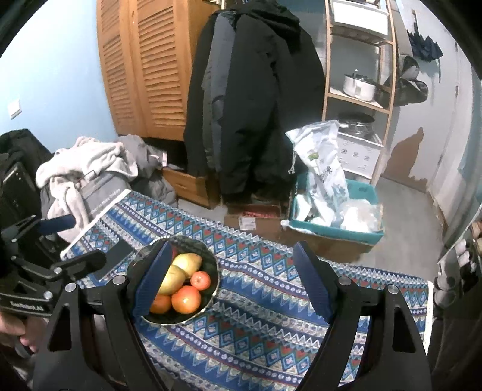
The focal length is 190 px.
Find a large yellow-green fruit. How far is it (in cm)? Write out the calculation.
Pixel: (188, 261)
Opposite edges: (179, 254), (198, 270)
Size in the image = √((198 - 179)² + (270 - 254)²) = 25 px
Real size ≈ 5.6 cm
Depth = focal length · real size / size in the image = 190 · 5.6 / 25 = 42.6 cm
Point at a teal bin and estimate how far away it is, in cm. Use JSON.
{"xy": [358, 190], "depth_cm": 65.5}
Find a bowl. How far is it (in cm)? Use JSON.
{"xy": [181, 244], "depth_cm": 45.4}
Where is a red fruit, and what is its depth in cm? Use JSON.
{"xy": [199, 280], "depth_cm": 37.0}
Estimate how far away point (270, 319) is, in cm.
32.3
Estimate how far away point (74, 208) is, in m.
0.468
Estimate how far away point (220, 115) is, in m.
0.577
